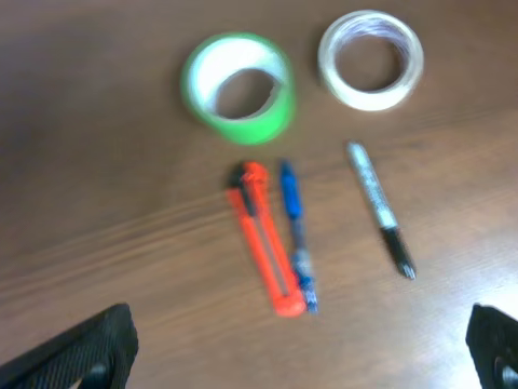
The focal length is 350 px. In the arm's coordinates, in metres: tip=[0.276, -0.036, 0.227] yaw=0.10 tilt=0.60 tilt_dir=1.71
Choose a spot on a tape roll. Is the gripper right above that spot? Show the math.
Tape roll: at (232, 53)
Going straight down, the gripper lands at: (313, 273)
Gap right in the image ≈ -0.076 m
Gap up in the image ≈ 0.205 m
Image right, in the arm's axes = (cos(yaw), sin(yaw)) = (cos(0.10), sin(0.10)) = (0.995, 0.100)
Image up, in the arm's axes = (-sin(yaw), cos(yaw)) = (-0.100, 0.995)
Move = gap right × image right + gap up × image up = -0.076 × (0.995, 0.100) + 0.205 × (-0.100, 0.995) = (-0.096, 0.196) m
Goal = tip + move = (0.276, -0.036) + (-0.096, 0.196) = (0.180, 0.160) m
Length of the move = √((-0.096)² + 0.196²) = 0.218 m
Lined up (within 0.02 m)? 0.218 ≥ 0.02, so no
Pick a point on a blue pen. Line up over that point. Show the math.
Blue pen: at (289, 182)
Going straight down, the gripper lands at: (313, 273)
Gap right in the image ≈ -0.023 m
Gap up in the image ≈ 0.086 m
Image right, in the arm's axes = (cos(yaw), sin(yaw)) = (cos(0.10), sin(0.10)) = (0.995, 0.100)
Image up, in the arm's axes = (-sin(yaw), cos(yaw)) = (-0.100, 0.995)
Move = gap right × image right + gap up × image up = -0.023 × (0.995, 0.100) + 0.086 × (-0.100, 0.995) = (-0.031, 0.083) m
Goal = tip + move = (0.276, -0.036) + (-0.031, 0.083) = (0.245, 0.047) m
Length of the move = √((-0.031)² + 0.083²) = 0.089 m
Lined up before the move (within 0.02 m)? 0.089 ≥ 0.02, so no
